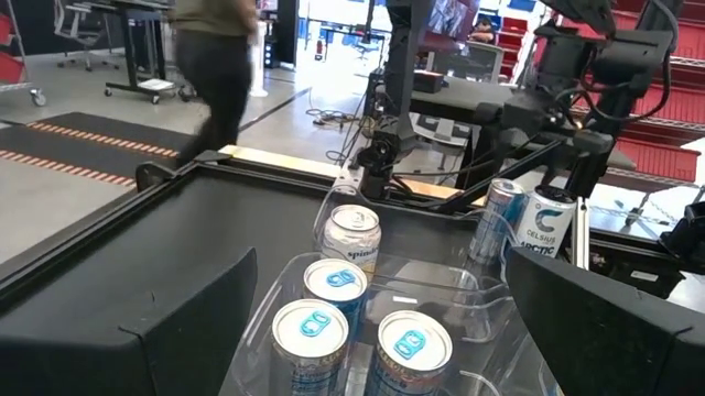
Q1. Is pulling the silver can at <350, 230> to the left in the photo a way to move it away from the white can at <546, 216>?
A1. yes

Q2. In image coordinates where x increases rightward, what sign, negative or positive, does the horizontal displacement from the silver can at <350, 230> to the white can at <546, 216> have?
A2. positive

